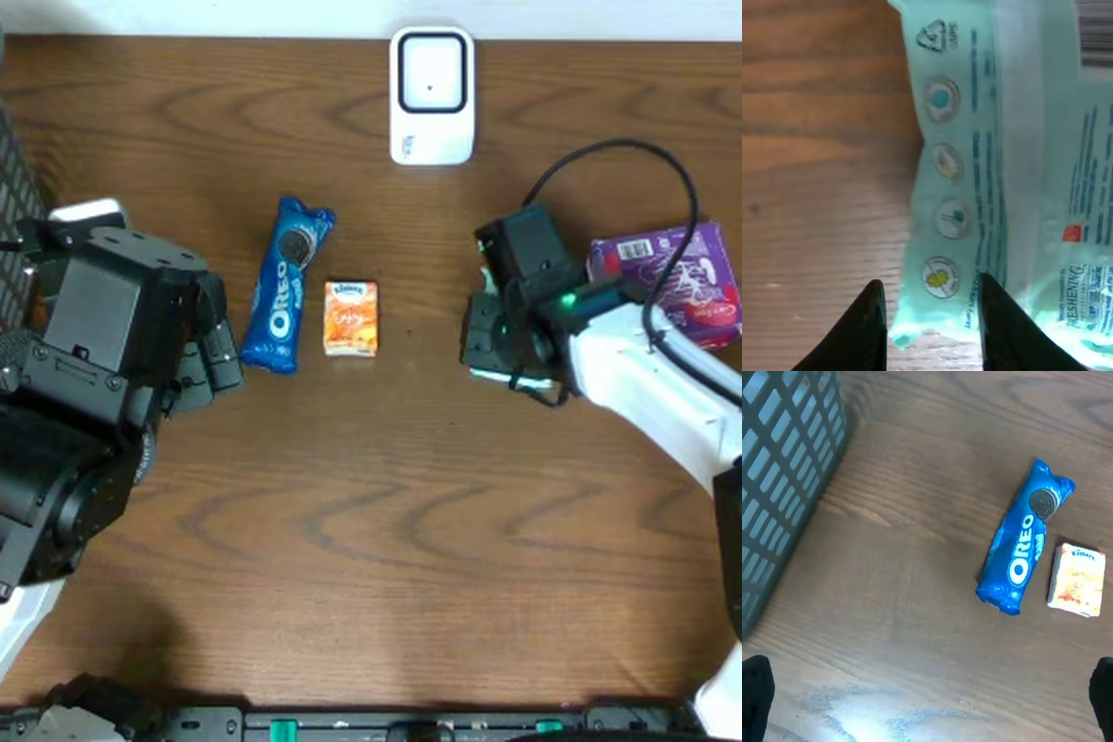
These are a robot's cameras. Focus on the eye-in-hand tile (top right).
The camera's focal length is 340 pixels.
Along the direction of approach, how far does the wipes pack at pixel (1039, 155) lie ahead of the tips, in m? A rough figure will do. About 0.02m
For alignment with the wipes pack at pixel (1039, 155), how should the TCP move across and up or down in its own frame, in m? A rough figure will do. Right by 0.03m, up by 0.04m
